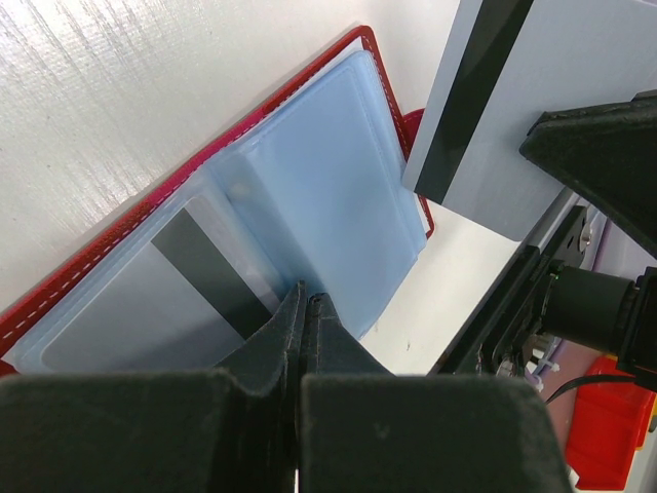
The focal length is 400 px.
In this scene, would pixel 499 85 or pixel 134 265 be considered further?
pixel 499 85

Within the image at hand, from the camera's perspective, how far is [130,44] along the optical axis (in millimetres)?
96

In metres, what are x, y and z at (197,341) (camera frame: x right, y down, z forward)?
(-0.039, 0.026, 0.118)

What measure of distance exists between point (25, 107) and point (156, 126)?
2.8cm

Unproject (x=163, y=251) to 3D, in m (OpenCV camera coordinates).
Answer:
(-0.044, 0.000, 0.106)

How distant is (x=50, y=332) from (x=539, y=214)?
152 mm

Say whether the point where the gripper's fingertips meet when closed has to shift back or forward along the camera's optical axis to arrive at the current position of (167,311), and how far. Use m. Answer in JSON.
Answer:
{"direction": "back", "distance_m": 0.040}

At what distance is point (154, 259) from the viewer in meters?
0.105

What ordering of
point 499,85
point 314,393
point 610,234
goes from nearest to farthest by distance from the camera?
point 314,393 < point 499,85 < point 610,234

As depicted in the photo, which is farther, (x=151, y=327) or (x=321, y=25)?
(x=321, y=25)

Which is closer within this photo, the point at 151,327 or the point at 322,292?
the point at 151,327

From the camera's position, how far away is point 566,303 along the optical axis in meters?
0.322

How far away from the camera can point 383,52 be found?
0.512 ft

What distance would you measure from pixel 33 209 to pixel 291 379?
7.0 cm

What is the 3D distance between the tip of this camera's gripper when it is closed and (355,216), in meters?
0.035

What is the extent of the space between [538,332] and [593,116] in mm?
279

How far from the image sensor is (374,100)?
0.478ft

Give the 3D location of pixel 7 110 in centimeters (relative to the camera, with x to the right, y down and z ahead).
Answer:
(-6.8, -3.0, 8.3)

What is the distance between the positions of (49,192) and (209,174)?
0.126 ft

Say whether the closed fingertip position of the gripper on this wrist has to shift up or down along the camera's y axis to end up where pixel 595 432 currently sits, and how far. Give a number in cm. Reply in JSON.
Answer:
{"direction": "down", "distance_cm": 24.2}

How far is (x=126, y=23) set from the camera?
9.5cm

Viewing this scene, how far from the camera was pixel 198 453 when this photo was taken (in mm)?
33

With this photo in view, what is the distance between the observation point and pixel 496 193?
145mm

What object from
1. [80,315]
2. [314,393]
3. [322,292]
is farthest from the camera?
[322,292]

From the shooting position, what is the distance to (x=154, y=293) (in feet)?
0.348

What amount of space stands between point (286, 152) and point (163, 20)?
0.046m

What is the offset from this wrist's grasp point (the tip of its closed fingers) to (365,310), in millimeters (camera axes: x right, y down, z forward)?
(21, 6, 16)
